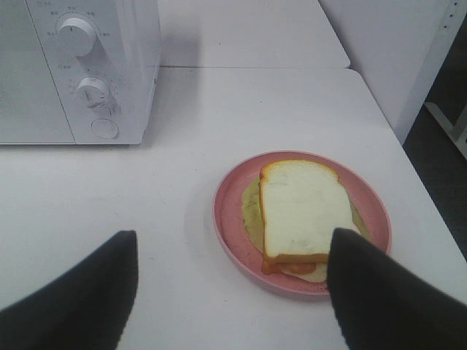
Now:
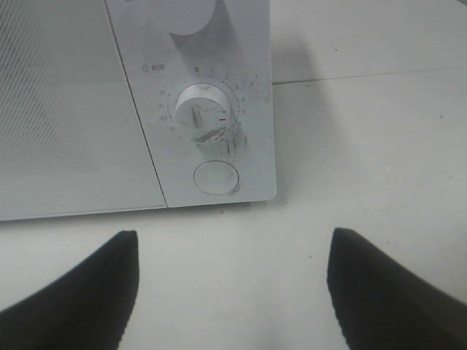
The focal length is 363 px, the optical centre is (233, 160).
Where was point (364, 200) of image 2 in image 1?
[194, 148]
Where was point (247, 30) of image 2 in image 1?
[114, 54]
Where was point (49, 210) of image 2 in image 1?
[0, 140]
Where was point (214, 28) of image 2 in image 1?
[96, 51]
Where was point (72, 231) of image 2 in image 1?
[15, 154]
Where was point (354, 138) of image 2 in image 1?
[205, 111]
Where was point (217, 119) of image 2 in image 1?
[99, 97]
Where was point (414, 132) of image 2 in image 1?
[241, 110]
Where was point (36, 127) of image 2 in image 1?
out of view
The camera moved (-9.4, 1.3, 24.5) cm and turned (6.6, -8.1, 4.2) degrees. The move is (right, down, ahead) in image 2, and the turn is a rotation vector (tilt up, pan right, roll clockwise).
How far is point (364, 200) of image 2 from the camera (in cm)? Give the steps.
Same point in image 1: (194, 148)
Lens distortion: small
Corrected for the turn = (194, 148) rotated by (-6.6, 8.1, -4.2) degrees = (246, 191)
Parallax in x = 246 − 364 = -118 px
Pixels from centre = 246 − 233 = 13 px
Depth = (focal length × move right − pixels from centre × move ahead) ÷ parallax = (363 × (-9.4) − 13 × 24.5) ÷ (-118) = (-3412.2 − 318.5) ÷ (-118) = -3730.7 ÷ (-118) = 31.6 cm
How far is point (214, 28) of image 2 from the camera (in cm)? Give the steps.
Same point in image 1: (96, 51)
Lens distortion: small
Corrected for the turn = (96, 51) rotated by (-6.6, 8.1, -4.2) degrees = (149, 107)
Parallax in y = 107 − 28 = 79 px
Pixels from centre = 107 − 160 = -53 px
Depth = (focal length × move down − pixels from centre × move ahead) ÷ parallax = (363 × 1.3 − (-53) × 24.5) ÷ 79 = (471.9 − (-1298.5)) ÷ 79 = 1770.4 ÷ 79 = 22.4 cm
